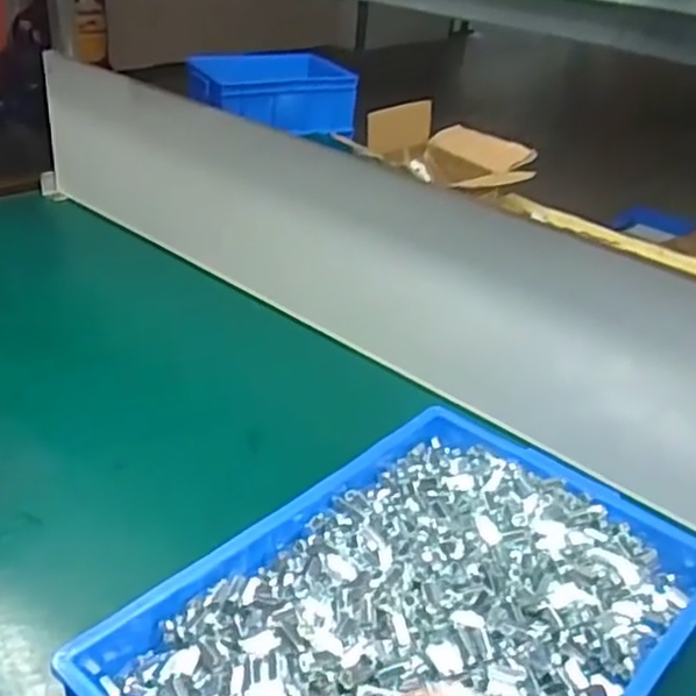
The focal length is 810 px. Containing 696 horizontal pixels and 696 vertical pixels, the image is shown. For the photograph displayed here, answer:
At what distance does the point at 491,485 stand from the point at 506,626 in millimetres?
141

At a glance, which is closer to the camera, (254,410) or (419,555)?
(419,555)

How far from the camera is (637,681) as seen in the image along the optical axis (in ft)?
1.768

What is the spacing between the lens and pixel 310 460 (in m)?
0.771

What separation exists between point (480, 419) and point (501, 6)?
38.1 centimetres

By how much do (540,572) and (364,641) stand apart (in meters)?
0.148

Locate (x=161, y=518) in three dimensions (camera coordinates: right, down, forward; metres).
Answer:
(-0.171, 0.156, 0.743)

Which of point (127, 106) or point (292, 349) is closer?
point (292, 349)

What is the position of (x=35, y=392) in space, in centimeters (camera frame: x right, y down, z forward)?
(-33.1, 4.7, 85.4)

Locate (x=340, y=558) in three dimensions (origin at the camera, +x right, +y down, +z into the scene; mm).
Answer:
(-6, 156, 606)

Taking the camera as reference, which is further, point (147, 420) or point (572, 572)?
point (147, 420)

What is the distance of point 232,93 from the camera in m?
1.697

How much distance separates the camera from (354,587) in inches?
22.57

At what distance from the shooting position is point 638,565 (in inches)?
25.34

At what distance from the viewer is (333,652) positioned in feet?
1.707

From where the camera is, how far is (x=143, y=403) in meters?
0.851

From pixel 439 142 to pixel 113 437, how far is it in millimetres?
827

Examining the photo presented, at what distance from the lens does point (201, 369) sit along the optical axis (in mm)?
899

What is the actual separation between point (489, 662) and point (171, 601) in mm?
220

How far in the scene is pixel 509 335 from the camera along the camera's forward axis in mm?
831

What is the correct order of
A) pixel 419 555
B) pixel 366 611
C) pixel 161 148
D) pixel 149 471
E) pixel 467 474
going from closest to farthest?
pixel 366 611 → pixel 419 555 → pixel 467 474 → pixel 149 471 → pixel 161 148

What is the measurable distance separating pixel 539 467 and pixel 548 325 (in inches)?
5.60

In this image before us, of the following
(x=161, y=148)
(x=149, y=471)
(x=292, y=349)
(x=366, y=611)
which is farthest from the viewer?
(x=161, y=148)
